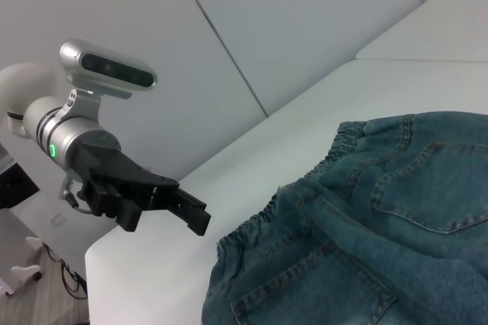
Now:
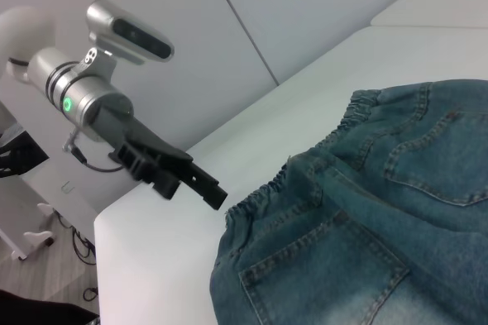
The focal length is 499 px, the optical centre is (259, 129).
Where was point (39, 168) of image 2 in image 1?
[29, 200]
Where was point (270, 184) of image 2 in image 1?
[260, 214]
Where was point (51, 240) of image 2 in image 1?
[39, 274]
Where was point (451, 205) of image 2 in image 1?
[434, 233]
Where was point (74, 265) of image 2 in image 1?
[63, 299]
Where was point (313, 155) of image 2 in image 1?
[302, 185]
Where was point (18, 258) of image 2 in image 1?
[5, 293]
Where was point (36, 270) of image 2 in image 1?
[24, 306]
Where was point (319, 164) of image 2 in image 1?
[308, 195]
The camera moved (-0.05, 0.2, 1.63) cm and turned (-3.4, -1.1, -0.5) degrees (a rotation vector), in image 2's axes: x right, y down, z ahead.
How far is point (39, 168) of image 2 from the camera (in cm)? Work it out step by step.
Same point in image 1: (29, 200)
Lens distortion: small
Without the rotation = (29, 200) rotated by (3.4, 1.1, 0.5) degrees = (41, 168)
Disparity in x = 41 - 39 = 2 px, too small to triangulate
Estimated depth ≈ 142.3 cm
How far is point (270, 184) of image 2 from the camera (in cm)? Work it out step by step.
Same point in image 1: (260, 214)
Lens distortion: small
Without the rotation = (260, 214) rotated by (3.4, 1.1, 0.5) degrees = (269, 184)
Disparity in x = 269 - 270 = -1 px, too small to triangulate
Estimated depth ≈ 55.4 cm
